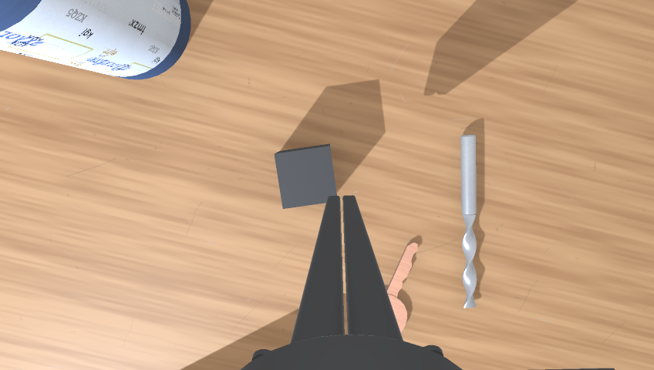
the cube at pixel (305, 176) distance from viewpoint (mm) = 202
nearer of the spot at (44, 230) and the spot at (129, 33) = spot at (129, 33)
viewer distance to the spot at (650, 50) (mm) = 220
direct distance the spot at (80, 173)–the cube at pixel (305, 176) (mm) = 119
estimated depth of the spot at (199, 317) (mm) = 238
